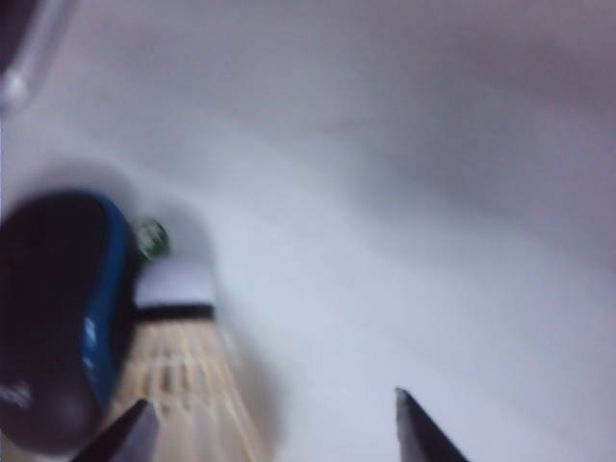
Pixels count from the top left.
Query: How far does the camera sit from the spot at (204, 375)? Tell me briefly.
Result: It's about 13.8 centimeters away.
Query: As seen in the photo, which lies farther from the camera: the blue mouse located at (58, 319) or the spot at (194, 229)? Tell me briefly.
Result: The spot at (194, 229) is deeper.
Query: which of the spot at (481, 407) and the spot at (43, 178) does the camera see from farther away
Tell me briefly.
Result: The spot at (43, 178) is more distant.
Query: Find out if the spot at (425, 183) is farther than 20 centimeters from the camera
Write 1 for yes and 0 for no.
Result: 0
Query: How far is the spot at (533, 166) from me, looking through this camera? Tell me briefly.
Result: Depth: 14.3 centimeters.
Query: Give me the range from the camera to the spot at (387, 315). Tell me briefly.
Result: Close to 15.4 centimeters.
